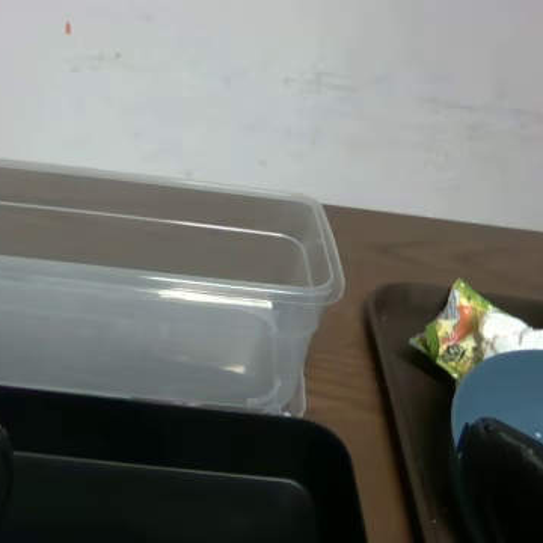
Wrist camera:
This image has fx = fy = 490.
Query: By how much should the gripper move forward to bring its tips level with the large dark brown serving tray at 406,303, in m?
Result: It's 0.303 meters.
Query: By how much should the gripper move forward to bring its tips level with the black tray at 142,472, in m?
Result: It's 0.119 meters.
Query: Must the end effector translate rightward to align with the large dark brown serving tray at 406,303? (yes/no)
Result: Yes.
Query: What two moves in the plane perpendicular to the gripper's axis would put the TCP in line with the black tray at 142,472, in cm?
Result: The alignment correction needed for the black tray at 142,472 in the tool frame is 4.9 centimeters left and 14.1 centimeters down.
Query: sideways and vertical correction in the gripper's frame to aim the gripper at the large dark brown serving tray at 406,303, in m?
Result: In the gripper's own frame, pointing the fingers straight at the large dark brown serving tray at 406,303 calls for a shift of 0.150 meters right and 0.141 meters down.
